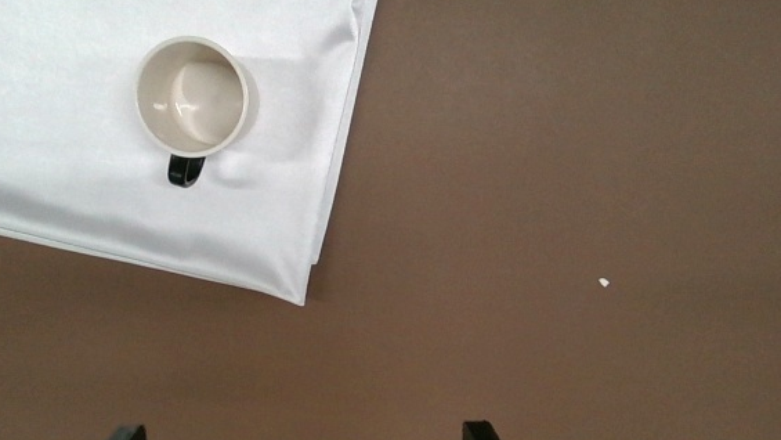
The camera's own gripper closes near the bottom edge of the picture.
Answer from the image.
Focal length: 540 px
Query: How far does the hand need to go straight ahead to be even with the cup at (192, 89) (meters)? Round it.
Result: 0.37
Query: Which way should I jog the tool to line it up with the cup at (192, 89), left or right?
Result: left
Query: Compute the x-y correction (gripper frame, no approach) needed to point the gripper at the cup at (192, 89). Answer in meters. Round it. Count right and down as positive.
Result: (-0.13, -0.16)
